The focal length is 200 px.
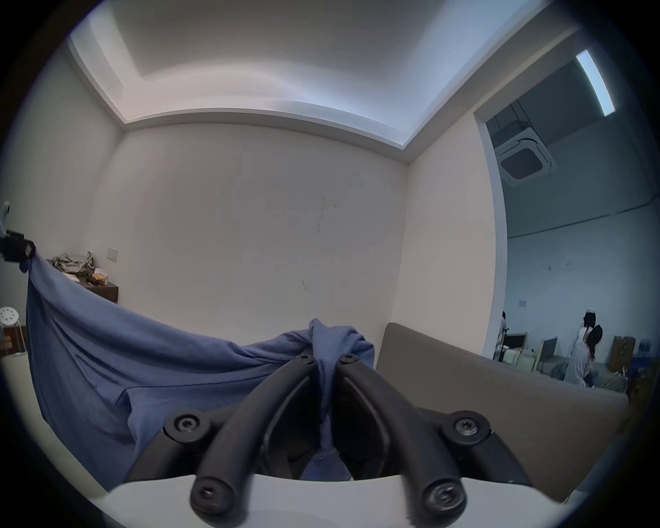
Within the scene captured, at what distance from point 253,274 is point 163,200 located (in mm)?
1016

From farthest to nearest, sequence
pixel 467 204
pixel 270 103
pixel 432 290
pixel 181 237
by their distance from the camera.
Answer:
pixel 270 103 → pixel 181 237 → pixel 432 290 → pixel 467 204

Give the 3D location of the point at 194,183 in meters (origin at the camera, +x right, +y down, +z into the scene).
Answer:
(-1.068, -0.636, 1.206)

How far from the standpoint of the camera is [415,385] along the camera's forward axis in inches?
33.17

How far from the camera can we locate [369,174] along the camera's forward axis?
57.85 inches

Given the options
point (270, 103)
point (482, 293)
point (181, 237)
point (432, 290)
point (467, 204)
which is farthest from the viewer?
point (270, 103)

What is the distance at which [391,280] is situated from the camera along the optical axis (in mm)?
1431

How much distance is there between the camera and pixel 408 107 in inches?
48.40

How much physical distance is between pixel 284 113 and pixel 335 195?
2.646ft

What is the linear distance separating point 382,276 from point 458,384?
93.9 centimetres

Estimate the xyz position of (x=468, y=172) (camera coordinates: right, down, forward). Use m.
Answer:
(0.772, -0.510, 0.831)

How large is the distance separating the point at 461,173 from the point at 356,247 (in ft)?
2.848

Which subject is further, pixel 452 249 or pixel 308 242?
pixel 308 242

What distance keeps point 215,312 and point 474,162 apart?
1.862 metres

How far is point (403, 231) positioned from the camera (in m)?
1.484

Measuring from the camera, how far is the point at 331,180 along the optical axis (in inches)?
55.35

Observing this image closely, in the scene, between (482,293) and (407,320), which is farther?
(407,320)

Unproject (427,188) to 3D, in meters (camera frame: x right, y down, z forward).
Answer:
(0.707, -0.546, 1.234)

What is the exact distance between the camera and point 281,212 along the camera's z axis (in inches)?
52.00

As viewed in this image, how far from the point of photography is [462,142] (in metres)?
0.871

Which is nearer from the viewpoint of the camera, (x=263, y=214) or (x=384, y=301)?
(x=263, y=214)

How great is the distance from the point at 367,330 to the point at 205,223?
55.97 inches

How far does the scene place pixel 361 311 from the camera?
1.369m
